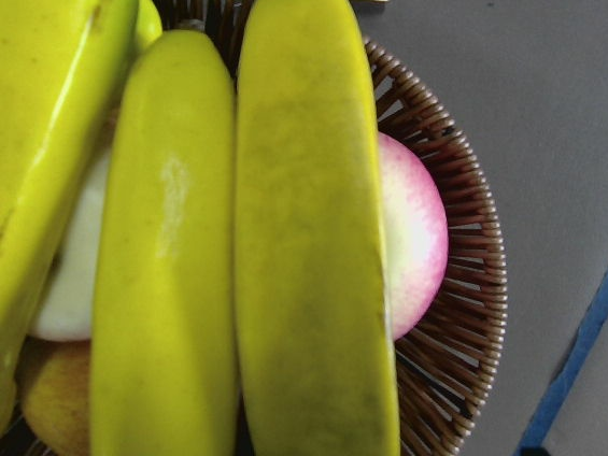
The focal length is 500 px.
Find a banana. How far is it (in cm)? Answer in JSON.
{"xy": [316, 356], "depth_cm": 11.0}
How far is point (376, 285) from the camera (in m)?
0.110
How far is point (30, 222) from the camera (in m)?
0.127
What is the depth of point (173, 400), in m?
0.119
